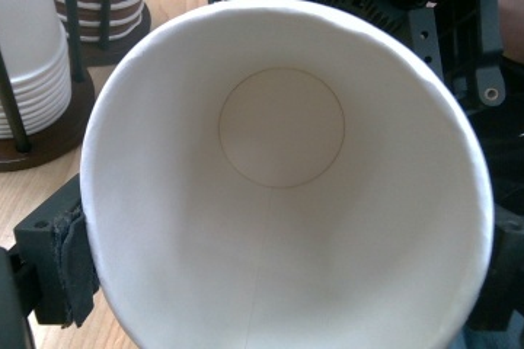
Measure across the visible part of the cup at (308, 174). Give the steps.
True size ≈ 8.3 cm
Edge pixels: (80, 174), (488, 174)
Size in the image = 488 - 80 = 408 px
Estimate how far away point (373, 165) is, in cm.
9.5
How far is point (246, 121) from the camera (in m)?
0.13
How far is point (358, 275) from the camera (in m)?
0.09
